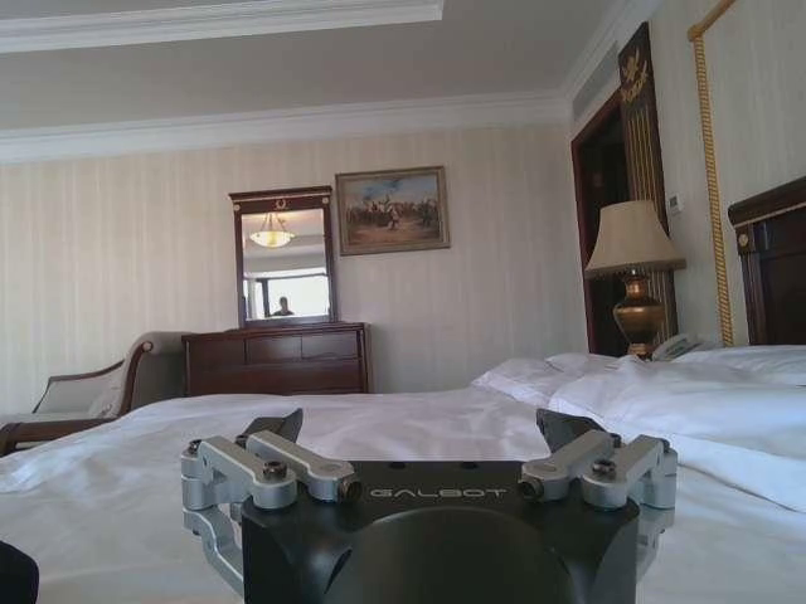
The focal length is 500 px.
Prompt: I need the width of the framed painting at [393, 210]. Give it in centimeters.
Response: Around 77.4 centimeters, I'd say.

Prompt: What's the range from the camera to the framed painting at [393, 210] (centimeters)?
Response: Looks like 357.2 centimeters.

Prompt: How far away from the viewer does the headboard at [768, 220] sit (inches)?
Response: 64.7 inches, roughly.

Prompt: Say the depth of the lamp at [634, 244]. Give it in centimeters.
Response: Maybe 215.6 centimeters.

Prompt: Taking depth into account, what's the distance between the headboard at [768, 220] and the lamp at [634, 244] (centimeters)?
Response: Approximately 55.4 centimeters.

